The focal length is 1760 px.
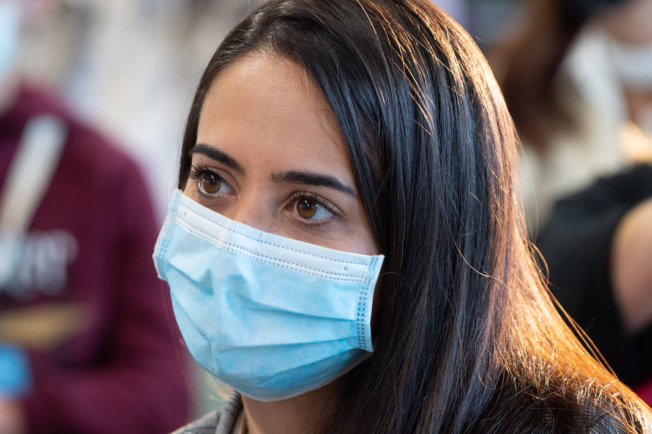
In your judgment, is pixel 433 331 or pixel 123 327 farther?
pixel 123 327

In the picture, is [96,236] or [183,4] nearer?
[96,236]

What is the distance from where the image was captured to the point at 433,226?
7.83 feet

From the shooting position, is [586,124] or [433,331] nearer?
[433,331]

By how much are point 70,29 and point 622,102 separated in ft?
9.01

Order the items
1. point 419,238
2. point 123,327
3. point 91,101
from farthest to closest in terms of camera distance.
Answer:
point 91,101, point 123,327, point 419,238

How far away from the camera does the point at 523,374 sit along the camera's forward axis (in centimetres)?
247

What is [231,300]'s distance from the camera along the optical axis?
7.93 ft

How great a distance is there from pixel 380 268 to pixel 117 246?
3.15m

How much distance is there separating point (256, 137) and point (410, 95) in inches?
8.5

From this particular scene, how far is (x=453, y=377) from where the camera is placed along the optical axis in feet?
7.84

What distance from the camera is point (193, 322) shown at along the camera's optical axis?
2495 millimetres

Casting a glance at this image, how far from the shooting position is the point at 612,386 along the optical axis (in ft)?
8.00

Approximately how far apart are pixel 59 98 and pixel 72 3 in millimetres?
1325

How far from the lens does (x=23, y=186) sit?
5.35 m

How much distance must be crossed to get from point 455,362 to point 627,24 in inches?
125

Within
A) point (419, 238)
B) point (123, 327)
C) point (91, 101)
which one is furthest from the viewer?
point (91, 101)

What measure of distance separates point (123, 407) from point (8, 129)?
1.08 meters

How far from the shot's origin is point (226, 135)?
2.48 meters

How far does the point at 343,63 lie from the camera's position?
2.40 metres

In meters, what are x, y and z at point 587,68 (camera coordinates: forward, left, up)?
(6.21, -0.92, 0.52)

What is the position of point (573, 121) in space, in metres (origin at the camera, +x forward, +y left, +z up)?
(5.76, -0.81, 0.31)

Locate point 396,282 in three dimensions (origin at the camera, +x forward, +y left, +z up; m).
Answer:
(2.43, -0.10, -0.09)
